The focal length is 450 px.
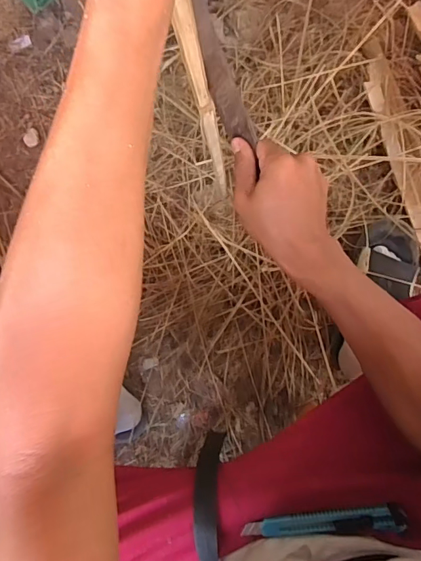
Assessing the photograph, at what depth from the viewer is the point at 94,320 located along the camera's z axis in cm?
23.5

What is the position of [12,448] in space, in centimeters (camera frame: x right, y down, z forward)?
(-10.0, 8.5, 22.8)

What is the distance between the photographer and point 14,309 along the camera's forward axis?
0.225 metres

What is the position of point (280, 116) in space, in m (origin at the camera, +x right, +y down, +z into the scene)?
(0.123, -0.289, 0.793)

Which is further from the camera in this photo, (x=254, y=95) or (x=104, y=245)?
(x=254, y=95)

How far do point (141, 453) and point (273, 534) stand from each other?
42.6 cm

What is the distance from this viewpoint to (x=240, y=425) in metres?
0.829

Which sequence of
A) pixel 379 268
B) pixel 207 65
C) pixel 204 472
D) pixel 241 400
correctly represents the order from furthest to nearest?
pixel 241 400 > pixel 379 268 > pixel 204 472 > pixel 207 65

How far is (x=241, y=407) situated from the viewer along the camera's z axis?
83.8 cm

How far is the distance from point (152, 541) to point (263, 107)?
685mm

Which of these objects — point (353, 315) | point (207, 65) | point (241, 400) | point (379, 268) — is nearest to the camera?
point (353, 315)

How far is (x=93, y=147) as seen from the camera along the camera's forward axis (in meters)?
0.212

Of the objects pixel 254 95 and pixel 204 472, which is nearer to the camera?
pixel 204 472

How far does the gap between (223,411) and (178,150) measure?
486 millimetres

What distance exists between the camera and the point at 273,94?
0.802 meters

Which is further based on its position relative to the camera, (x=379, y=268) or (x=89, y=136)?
(x=379, y=268)

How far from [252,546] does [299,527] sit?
5.2 centimetres

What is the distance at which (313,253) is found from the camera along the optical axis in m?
0.390

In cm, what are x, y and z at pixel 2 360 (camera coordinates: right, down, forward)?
(-10.5, 4.0, 22.6)

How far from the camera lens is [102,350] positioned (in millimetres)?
244

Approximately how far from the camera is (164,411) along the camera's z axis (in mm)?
844

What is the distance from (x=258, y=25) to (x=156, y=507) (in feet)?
2.822

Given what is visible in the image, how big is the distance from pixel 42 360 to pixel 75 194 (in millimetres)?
84
